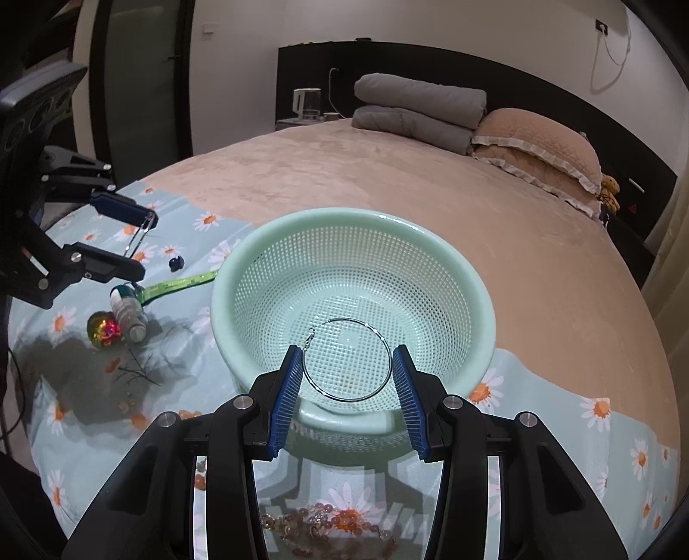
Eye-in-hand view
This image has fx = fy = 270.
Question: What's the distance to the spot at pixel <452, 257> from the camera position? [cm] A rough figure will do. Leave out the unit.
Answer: 22

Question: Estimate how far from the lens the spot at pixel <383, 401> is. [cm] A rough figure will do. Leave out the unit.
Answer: 19

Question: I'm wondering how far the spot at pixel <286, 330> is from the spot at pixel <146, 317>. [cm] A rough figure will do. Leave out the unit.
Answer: 15

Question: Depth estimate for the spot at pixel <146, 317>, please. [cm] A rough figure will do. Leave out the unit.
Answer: 21

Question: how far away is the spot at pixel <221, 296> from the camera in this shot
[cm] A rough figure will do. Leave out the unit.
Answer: 16

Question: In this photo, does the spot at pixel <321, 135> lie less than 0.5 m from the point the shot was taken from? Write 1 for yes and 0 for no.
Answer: 0

